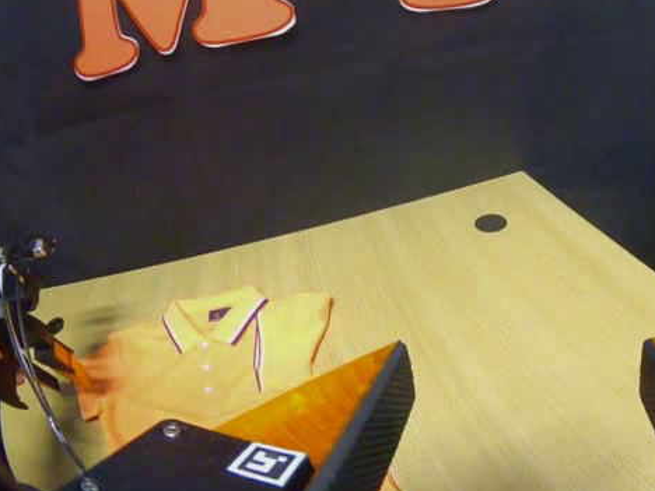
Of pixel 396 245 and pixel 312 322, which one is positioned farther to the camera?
pixel 396 245

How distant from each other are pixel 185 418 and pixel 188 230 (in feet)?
1.30

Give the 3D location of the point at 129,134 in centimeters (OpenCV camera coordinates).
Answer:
(-33.2, -16.8, 65.1)

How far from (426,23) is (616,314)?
1.735 feet

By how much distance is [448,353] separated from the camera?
19.78 inches

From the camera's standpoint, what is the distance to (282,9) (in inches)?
21.11

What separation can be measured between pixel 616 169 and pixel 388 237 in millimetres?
488

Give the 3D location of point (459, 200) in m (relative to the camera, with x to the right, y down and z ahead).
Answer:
(0.240, -0.092, 0.786)

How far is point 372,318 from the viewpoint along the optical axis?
590 millimetres

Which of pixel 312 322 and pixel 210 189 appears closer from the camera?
pixel 312 322

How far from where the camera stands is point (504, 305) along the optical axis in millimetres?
537

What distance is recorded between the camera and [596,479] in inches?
12.01

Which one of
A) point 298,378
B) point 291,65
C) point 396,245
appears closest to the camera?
point 298,378

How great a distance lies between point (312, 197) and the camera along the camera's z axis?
0.78m

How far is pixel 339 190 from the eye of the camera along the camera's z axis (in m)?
0.77

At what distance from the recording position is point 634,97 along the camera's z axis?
2.083 feet

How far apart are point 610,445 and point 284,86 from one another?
0.65m
